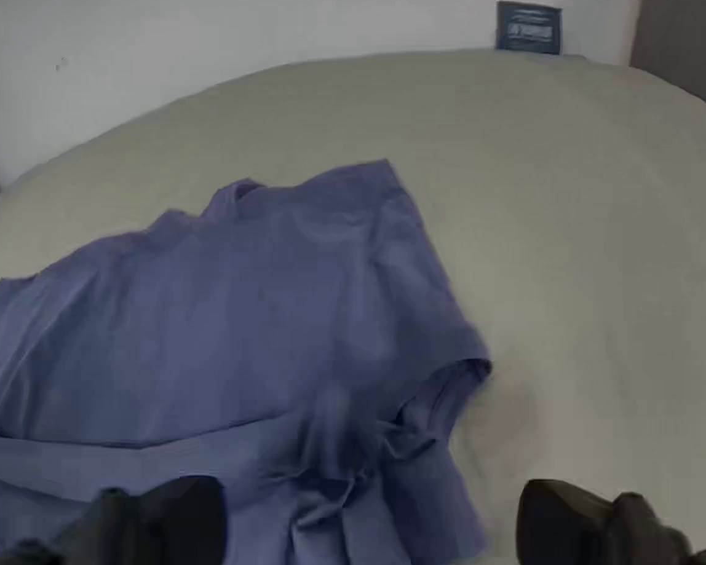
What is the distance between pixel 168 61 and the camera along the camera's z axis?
2.448 ft

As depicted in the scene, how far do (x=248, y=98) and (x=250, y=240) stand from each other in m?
0.469

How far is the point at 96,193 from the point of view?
46.9 cm

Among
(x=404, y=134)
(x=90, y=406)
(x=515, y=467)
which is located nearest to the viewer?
(x=515, y=467)

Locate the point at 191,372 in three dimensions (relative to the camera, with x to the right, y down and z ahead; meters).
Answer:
(-0.123, 0.065, 0.241)

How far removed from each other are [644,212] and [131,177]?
2.172 feet

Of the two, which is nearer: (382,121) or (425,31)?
(382,121)

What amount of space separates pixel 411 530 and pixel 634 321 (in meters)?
0.200

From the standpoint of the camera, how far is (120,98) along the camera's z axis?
80.0 cm

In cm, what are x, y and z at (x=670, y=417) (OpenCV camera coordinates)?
(19.6, 7.8, 14.4)

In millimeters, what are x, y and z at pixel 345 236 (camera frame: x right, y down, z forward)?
(-5, -35, 262)

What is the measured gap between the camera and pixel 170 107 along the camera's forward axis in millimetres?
757

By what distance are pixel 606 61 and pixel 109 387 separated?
1232 millimetres

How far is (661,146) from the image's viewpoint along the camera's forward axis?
31.6cm

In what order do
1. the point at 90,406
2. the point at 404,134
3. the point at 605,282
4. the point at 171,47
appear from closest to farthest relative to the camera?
the point at 605,282 < the point at 90,406 < the point at 404,134 < the point at 171,47

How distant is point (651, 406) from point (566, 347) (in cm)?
7.0

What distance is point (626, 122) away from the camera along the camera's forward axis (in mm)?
365

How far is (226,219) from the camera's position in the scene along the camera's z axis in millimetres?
306

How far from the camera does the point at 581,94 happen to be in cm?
44.4

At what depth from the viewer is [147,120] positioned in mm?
724

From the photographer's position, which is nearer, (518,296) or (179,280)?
(518,296)

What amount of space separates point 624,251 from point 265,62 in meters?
0.887

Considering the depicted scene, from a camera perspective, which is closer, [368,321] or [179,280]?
[368,321]
